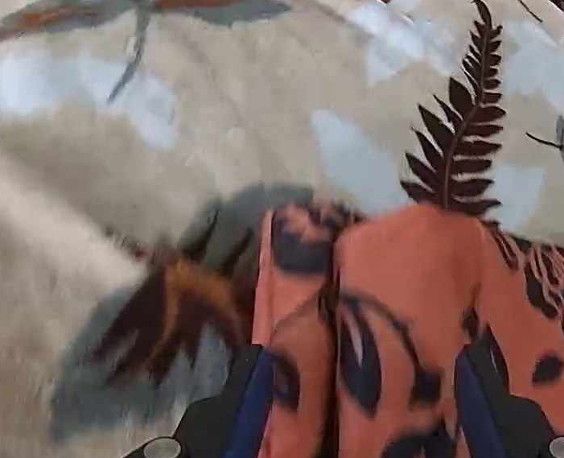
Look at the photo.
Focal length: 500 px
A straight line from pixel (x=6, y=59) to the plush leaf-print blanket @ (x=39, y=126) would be 4.0 centimetres long.
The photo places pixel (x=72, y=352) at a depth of 14.6 centimetres.
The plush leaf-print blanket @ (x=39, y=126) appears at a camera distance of 17.2 centimetres.
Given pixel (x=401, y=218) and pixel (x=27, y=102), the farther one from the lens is pixel (x=27, y=102).
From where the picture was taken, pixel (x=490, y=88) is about 29.5 centimetres away.
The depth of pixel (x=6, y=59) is 17.8 centimetres.
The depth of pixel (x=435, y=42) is 28.7 centimetres.
